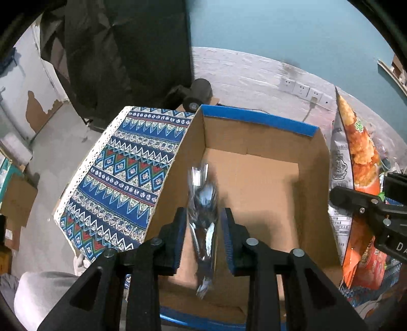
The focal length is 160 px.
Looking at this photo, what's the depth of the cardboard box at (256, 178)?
Its depth is about 11.7 inches.
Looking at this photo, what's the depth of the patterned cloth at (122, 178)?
Its depth is about 12.3 inches.
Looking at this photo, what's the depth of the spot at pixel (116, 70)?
Its depth is about 15.1 inches.
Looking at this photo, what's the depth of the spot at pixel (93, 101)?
Its depth is about 20.0 inches.
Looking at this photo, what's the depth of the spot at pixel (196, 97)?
Its depth is about 28.2 inches.
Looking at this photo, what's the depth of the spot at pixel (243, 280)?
Its depth is about 7.6 inches.
